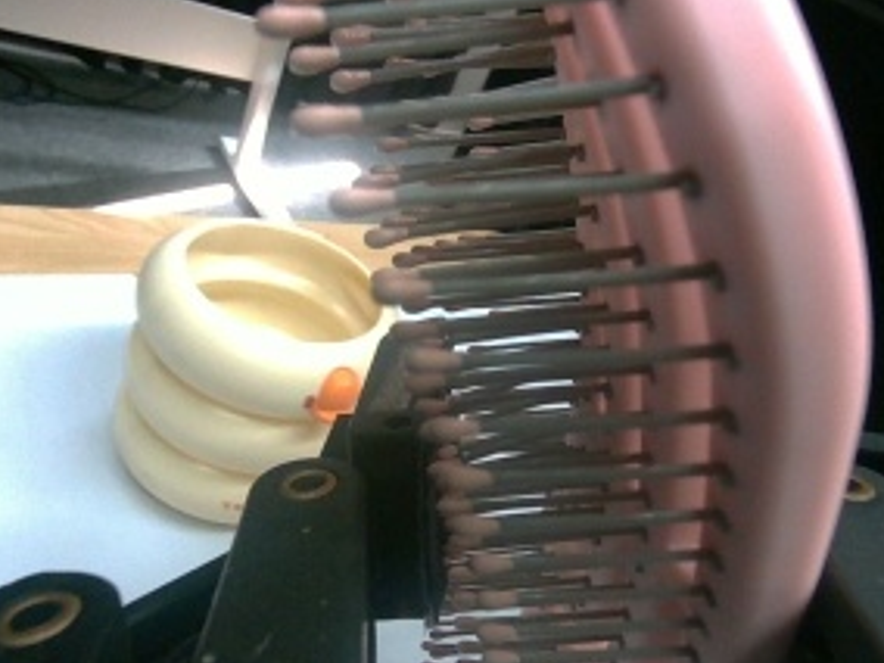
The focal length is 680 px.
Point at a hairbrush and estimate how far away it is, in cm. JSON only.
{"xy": [636, 331], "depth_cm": 6.5}
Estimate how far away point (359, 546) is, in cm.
6.6
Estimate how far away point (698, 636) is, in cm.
7.1
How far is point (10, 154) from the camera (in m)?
1.471
